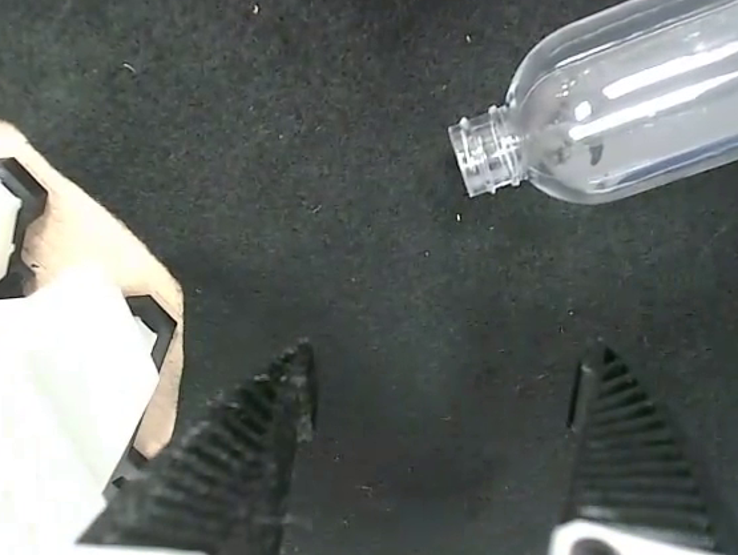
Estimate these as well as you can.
Question: How do pixel (x=592, y=99) and the counter seen at (x=390, y=169) compare, which is closer to the camera?
Answer: pixel (x=592, y=99)

Question: Which has the lower depth value, pixel (x=115, y=218) or pixel (x=536, y=29)?
Answer: pixel (x=536, y=29)

Question: Camera distance of pixel (x=577, y=262)? Answer in metres. Just the number.
Answer: 0.186

Question: I need to know: is pixel (x=531, y=258) over 0.26 metres from the camera?
Answer: No.

Question: In this picture, how far from the camera is pixel (x=345, y=390)? Answer in metres. Just the number.
Answer: 0.207

